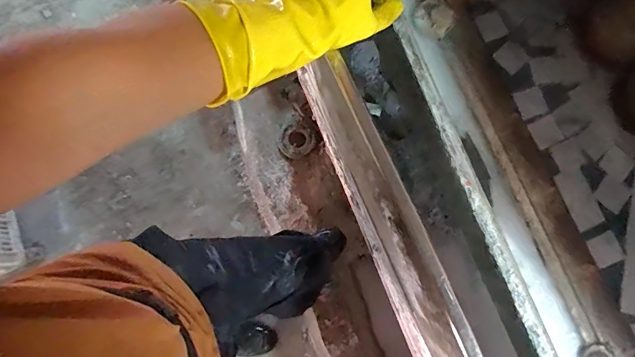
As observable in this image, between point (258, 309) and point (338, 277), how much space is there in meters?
0.523

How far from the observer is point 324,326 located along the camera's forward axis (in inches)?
47.04

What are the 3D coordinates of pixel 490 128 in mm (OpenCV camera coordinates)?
(302, -88, 660)

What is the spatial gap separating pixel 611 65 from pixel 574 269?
34.0 cm

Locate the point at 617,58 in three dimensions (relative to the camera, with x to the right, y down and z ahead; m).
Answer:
(0.484, -0.193, 0.587)

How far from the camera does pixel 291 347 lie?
1278mm

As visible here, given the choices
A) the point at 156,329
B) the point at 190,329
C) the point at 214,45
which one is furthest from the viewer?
the point at 190,329

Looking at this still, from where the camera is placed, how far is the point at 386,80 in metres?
1.025

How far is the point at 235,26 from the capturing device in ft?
1.114

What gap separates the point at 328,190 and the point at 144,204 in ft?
1.923

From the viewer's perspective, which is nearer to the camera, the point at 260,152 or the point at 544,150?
the point at 544,150

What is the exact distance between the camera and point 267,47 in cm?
36.0

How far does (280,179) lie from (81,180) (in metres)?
0.597

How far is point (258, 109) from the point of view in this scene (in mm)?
1298

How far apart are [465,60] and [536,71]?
121 millimetres

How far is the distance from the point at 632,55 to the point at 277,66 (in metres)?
0.571

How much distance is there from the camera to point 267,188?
124.5 cm

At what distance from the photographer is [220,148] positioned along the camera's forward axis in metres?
1.392

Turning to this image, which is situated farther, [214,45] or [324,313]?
[324,313]

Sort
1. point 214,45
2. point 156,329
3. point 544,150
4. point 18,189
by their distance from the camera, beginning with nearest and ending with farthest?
point 18,189, point 214,45, point 156,329, point 544,150

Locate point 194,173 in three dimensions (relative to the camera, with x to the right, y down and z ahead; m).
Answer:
(-0.405, -0.019, 1.372)

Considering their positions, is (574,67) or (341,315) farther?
(341,315)

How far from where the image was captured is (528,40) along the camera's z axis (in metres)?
0.646
